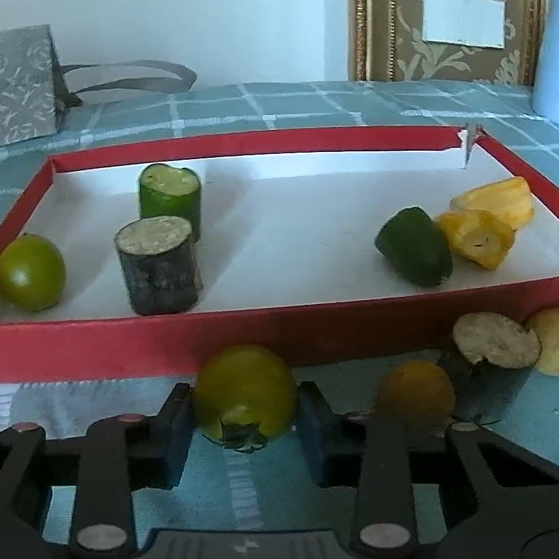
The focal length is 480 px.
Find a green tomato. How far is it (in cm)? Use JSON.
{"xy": [245, 392], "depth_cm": 13.4}
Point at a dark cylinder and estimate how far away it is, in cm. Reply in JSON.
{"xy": [158, 263], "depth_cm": 19.6}
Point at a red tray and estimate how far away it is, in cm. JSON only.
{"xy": [120, 347], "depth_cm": 17.3}
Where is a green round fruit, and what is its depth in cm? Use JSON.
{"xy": [31, 272], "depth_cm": 20.4}
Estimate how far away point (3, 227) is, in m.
0.230
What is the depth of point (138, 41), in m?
0.689
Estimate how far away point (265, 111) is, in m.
0.493
